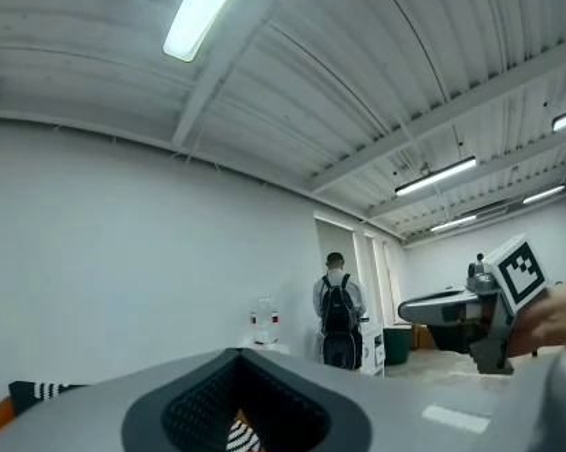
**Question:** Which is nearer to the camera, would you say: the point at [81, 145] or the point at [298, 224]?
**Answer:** point at [81, 145]

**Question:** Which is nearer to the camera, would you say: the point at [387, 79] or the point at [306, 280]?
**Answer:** point at [387, 79]

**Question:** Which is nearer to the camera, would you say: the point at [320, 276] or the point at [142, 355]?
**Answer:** point at [142, 355]

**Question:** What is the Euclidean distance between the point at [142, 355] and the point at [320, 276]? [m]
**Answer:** 2.30

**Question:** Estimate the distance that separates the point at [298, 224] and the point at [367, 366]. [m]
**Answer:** 2.02

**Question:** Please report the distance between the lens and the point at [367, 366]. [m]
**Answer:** 2.20

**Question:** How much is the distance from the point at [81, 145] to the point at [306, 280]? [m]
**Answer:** 2.81

